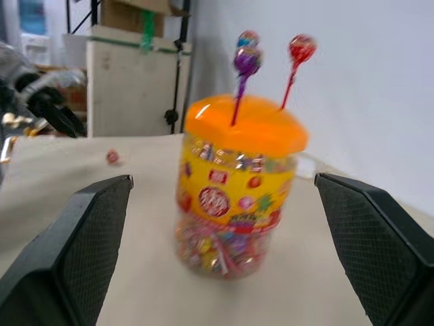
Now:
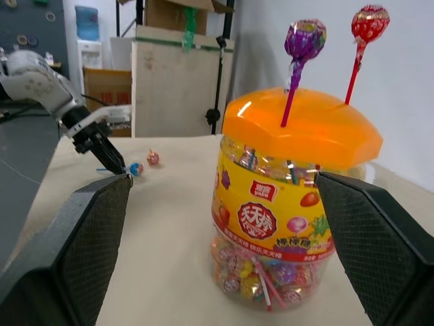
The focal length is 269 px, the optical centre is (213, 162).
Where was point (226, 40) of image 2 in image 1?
[184, 44]
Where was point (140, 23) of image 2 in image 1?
[96, 23]
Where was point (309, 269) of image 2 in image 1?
[257, 240]
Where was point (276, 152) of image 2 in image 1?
[228, 146]
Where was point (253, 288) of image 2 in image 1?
[212, 260]
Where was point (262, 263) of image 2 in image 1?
[219, 238]
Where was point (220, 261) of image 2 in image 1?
[184, 240]
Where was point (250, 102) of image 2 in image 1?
[208, 105]
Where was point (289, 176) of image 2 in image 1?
[239, 164]
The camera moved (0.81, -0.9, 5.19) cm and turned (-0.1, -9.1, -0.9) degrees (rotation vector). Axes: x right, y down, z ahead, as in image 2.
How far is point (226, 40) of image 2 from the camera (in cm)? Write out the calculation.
Match in image 1: (184, 44)
Lens distortion: small
With the camera's turn undone = (184, 44) rotated by (0.1, 9.1, 0.9) degrees = (229, 44)
Disparity in y = 44 - 40 = 4 px, too small to triangulate
Estimated depth ≈ 109.6 cm
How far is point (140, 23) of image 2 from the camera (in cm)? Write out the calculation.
Match in image 1: (96, 23)
Lens distortion: small
With the camera's turn undone = (96, 23) rotated by (0.1, 9.1, 0.9) degrees = (146, 28)
Disparity in x = 146 - 140 = 6 px, too small to triangulate
Estimated depth ≈ 114.1 cm
